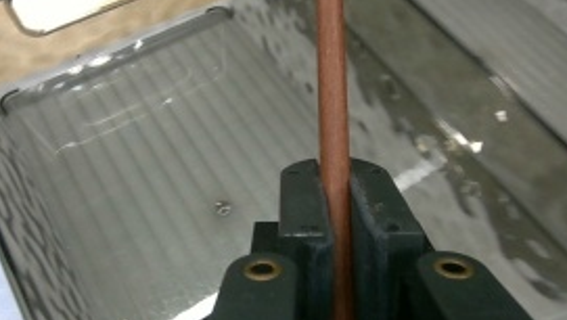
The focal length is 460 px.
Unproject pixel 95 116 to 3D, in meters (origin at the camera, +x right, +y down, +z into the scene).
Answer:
(-0.105, -0.024, 0.254)

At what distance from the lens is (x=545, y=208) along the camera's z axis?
0.628 ft

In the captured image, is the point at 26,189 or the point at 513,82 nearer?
the point at 26,189

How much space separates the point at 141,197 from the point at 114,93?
7.0 cm

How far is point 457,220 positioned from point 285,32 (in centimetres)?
13.1

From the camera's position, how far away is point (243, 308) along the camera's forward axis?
0.205 ft

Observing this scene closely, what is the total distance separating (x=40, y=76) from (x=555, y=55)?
0.319 meters

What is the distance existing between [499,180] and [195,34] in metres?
0.204

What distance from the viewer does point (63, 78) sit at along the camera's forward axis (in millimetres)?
265

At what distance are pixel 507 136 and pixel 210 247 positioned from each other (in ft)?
0.470

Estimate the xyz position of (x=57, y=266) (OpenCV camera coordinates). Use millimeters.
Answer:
(-96, 46, 194)

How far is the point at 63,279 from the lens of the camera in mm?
194

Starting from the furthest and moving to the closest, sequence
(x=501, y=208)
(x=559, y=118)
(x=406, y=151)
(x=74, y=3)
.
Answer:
(x=559, y=118)
(x=74, y=3)
(x=406, y=151)
(x=501, y=208)

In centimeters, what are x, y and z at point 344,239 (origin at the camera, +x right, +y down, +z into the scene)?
(1.2, 1.6, 9.2)

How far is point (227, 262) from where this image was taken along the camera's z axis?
216mm

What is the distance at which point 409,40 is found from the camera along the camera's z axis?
0.216m

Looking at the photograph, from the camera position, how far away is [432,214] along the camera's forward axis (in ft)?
0.666

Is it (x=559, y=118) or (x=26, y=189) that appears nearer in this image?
(x=26, y=189)

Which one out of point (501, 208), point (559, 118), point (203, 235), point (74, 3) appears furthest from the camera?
point (559, 118)

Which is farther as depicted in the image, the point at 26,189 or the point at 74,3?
the point at 74,3

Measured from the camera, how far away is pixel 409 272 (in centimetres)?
7.4

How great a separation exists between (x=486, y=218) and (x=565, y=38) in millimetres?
200

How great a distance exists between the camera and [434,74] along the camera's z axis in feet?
0.699
